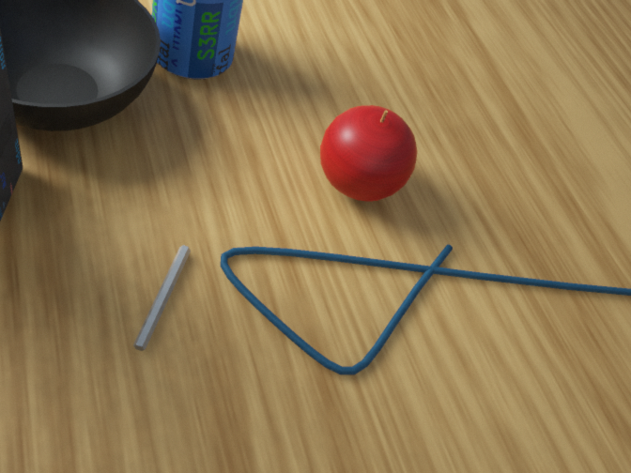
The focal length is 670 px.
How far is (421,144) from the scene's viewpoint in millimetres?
598

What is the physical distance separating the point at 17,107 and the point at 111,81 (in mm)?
116

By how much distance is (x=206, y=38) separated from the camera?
54.3cm

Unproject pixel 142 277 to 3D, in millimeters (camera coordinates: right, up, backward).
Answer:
(-118, -28, -452)

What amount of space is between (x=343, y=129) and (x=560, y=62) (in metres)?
0.34

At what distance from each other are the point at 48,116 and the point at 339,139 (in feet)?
0.68

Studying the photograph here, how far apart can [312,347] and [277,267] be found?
69mm

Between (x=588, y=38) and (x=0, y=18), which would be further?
(x=588, y=38)

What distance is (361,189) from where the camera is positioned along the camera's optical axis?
0.50 meters

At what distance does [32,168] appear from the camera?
48.4 cm

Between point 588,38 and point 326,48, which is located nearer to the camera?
point 326,48

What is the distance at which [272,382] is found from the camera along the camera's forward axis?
1.409ft

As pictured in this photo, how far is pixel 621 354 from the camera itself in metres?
0.51

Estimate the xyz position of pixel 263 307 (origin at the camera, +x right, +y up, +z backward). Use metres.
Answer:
(-0.035, -0.048, -0.454)

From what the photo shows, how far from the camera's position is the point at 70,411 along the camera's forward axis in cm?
38.7

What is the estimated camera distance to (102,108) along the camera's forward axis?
0.47 meters

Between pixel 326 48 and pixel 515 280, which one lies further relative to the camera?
pixel 326 48
